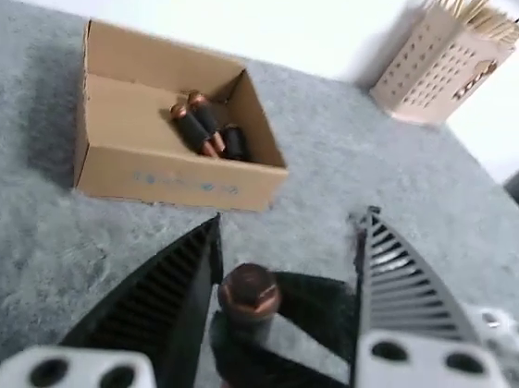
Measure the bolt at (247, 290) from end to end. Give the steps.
Real size ≈ 2.1 cm
Endpoints: (232, 270), (269, 321)
Apparent size = √((269 − 232)² + (321 − 270)²) = 63 px
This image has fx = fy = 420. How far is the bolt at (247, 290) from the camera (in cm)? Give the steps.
Distance = focal length × real size ÷ apparent size = 420 × 2.1 ÷ 63 = 14.0 cm
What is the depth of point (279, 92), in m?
0.55
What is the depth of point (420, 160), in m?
0.60
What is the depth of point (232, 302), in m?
0.14
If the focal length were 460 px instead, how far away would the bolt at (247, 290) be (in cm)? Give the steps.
Distance = focal length × real size ÷ apparent size = 460 × 2.1 ÷ 63 = 15.3 cm
